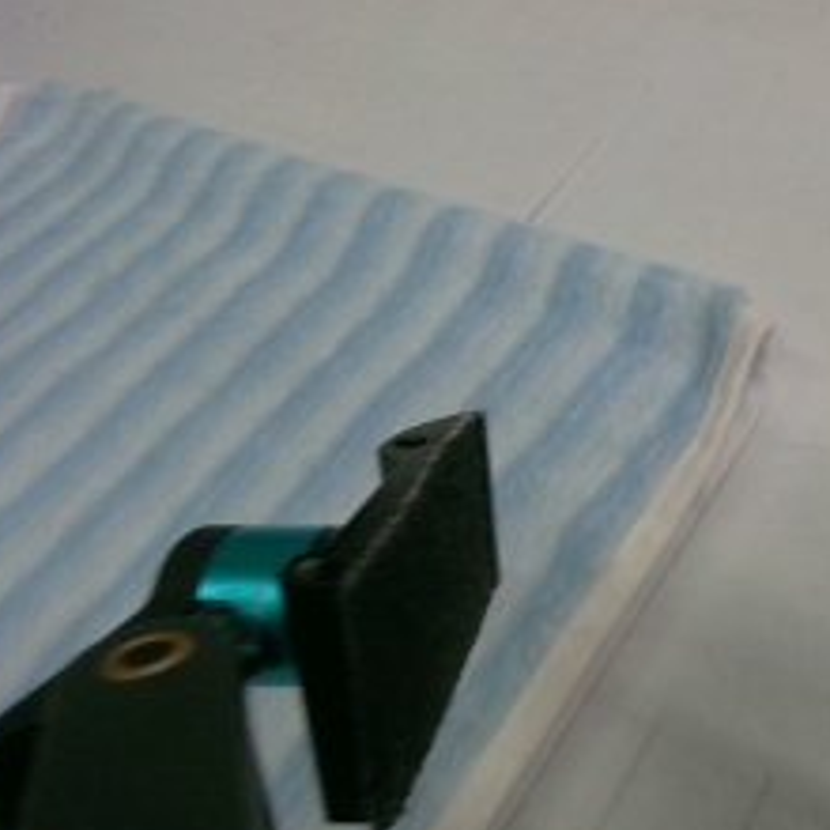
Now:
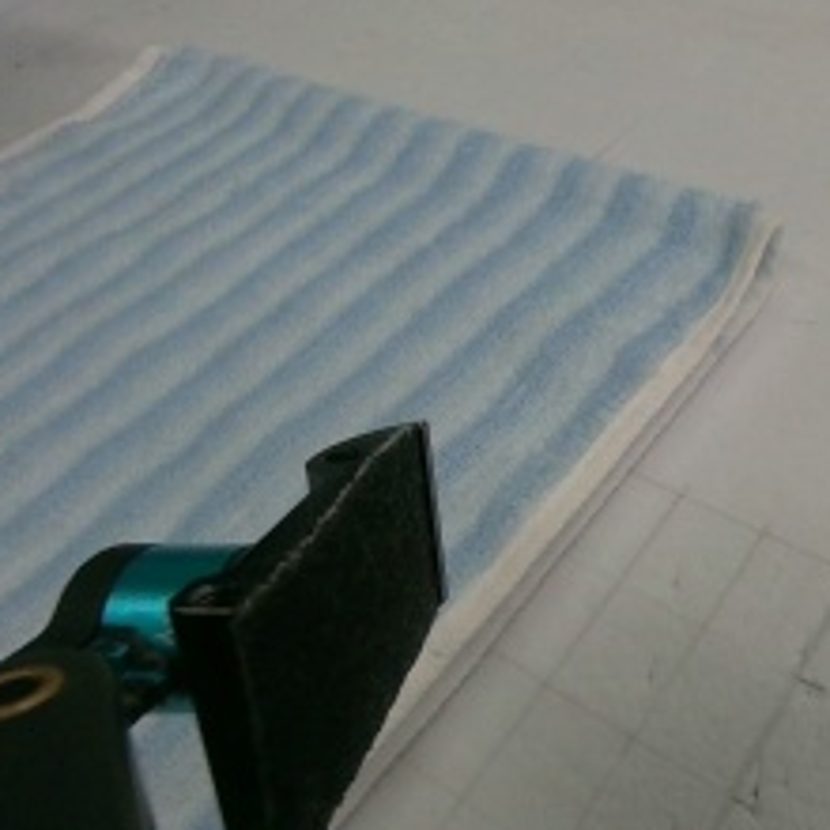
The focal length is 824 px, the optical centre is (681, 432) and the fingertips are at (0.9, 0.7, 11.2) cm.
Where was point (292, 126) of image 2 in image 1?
[169, 188]
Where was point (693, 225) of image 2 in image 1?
[659, 318]
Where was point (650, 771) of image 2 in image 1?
out of view
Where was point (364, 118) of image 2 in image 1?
[254, 175]
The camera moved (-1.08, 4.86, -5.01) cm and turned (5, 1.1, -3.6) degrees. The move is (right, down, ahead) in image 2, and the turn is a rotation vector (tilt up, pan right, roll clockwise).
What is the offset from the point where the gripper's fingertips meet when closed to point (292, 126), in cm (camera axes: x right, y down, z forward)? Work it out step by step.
In image 1: (169, 188)
Lens distortion: small
With the camera's turn undone = (169, 188) rotated by (-5, -1.1, 3.6) degrees = (173, 231)
Shift in x = 173 - 292 = -119 px
Pixels from centre = 173 - 681 = -508 px
Depth = (focal length · move right - pixels from centre · move ahead) / shift = (824 · (-1.08) - (-508) · (-5.01)) / (-119) = (-889.92 - 2545.08) / (-119) = -3435 / (-119) = 28.9 cm
Right of the camera ≈ -13.8 cm
Down from the camera ≈ -10.9 cm
From the fingertips = (right, down, depth) - fingertips = (-13.8, -10.9, 28.9) - (0.9, 0.7, 11.2) = (-14.7, -11.6, 17.7) cm
Is that point where the fingertips would close? no
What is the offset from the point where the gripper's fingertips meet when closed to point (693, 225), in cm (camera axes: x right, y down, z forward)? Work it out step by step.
In image 1: (659, 318)
Lens distortion: small
With the camera's turn undone = (659, 318) rotated by (-5, -1.1, 3.6) degrees = (648, 389)
Shift in y = 389 - 225 = 164 px
Pixels from centre = 389 - 432 = -43 px
Depth = (focal length · move down - pixels from centre · move ahead) / shift = (824 · 4.86 - (-43) · (-5.01)) / 164 = (4004.64 - 215.43) / 164 = 3789.21 / 164 = 23.1 cm
Right of the camera = (x - centre x) · depth / focal length = (693 - 681) · 23.1 / 824 = 0.3 cm
Down from the camera = (y - centre y) · depth / focal length = (225 - 432) · 23.1 / 824 = -5.8 cm
From the fingertips = (right, down, depth) - fingertips = (0.3, -5.8, 23.1) - (0.9, 0.7, 11.2) = (-0.6, -6.5, 11.9) cm
Is that point where the fingertips would close? no
